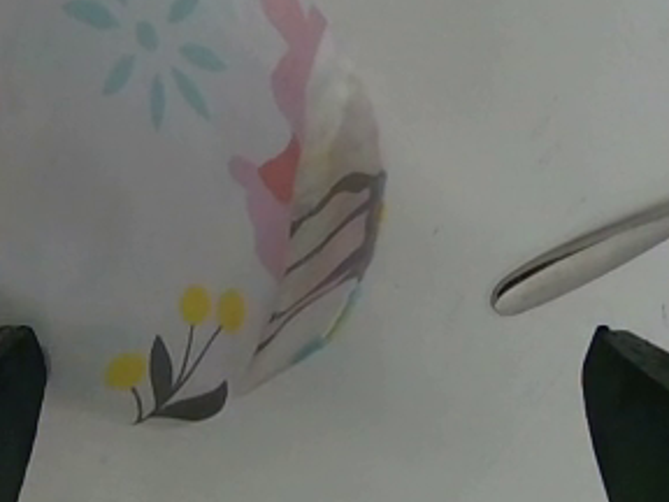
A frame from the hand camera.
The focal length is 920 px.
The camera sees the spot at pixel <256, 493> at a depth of 11 inches.
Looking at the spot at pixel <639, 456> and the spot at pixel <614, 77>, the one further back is the spot at pixel <614, 77>.
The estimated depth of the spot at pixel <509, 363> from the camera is 12 inches.
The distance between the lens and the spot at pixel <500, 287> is 12 inches.
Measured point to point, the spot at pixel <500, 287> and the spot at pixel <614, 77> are 3 inches apart.
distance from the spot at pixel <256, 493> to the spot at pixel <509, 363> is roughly 4 inches
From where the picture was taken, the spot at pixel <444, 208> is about 11 inches away.
